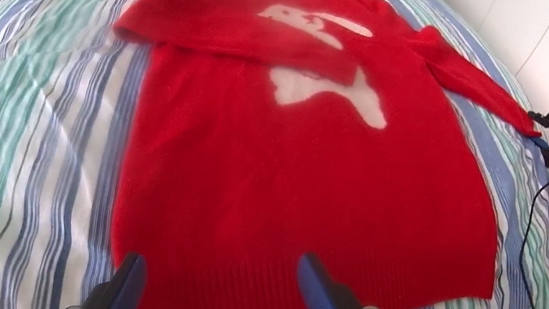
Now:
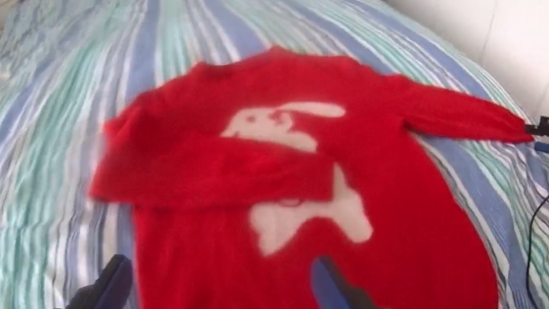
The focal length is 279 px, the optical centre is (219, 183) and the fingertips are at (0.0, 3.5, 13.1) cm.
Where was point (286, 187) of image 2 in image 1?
[309, 63]
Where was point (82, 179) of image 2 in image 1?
[108, 23]
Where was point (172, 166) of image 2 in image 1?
[203, 22]
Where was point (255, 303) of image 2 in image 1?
[258, 142]
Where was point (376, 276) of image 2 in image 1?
[385, 161]
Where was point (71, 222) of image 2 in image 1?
[85, 51]
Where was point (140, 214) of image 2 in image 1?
[159, 50]
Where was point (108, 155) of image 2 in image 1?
[143, 0]
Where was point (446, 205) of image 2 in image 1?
[457, 142]
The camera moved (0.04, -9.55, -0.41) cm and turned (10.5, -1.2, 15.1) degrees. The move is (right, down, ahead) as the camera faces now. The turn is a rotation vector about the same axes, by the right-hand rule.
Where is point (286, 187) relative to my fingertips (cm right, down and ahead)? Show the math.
In image 1: (309, 63)
Lens distortion: too large to triangulate
Depth by eye ≈ 26.9 cm
Right of the camera = (x - centre x) × depth / focal length = (286 - 219) × 26.9 / 279 = 6.5 cm
Down from the camera = (y - centre y) × depth / focal length = (187 - 183) × 26.9 / 279 = 0.4 cm
From the fingertips = (right, down, depth) - fingertips = (6.5, 0.4, 26.9) - (0.0, 3.5, 13.1) = (6.5, -3.1, 13.8) cm
If I closed now, would that point be between the fingertips? no
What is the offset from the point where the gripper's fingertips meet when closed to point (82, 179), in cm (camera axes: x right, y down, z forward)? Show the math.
In image 1: (108, 23)
Lens distortion: too large to triangulate
Depth by eye ≈ 31.6 cm
Right of the camera ≈ -17.0 cm
Down from the camera ≈ -0.4 cm
From the fingertips = (right, down, depth) - fingertips = (-17.0, -0.4, 31.6) - (0.0, 3.5, 13.1) = (-17.0, -3.9, 18.5) cm
If I closed now, would that point be between the fingertips? no
